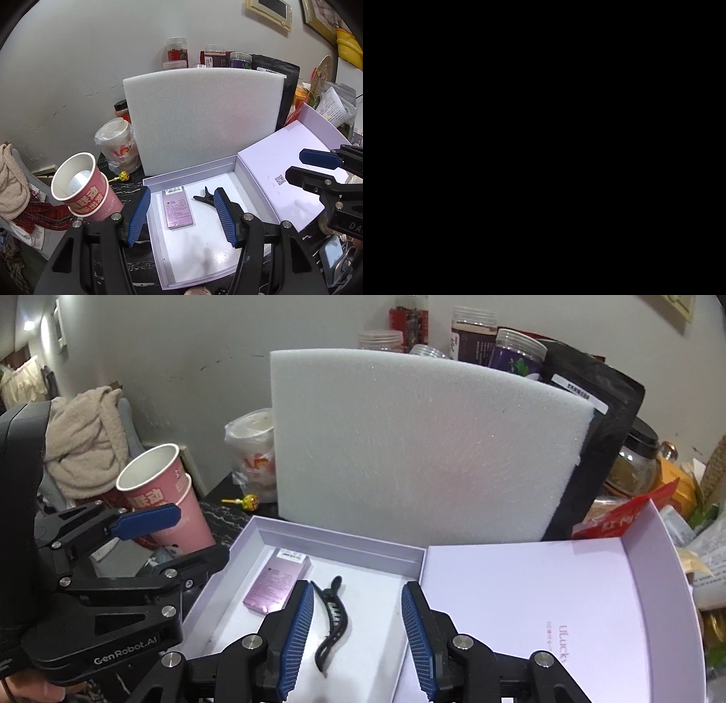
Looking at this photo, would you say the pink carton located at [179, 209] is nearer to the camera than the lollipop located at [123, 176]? yes
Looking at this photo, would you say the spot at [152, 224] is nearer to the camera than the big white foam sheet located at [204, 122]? yes
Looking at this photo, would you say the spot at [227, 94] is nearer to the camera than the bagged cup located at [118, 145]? yes
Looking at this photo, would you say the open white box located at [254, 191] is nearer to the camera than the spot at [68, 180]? no
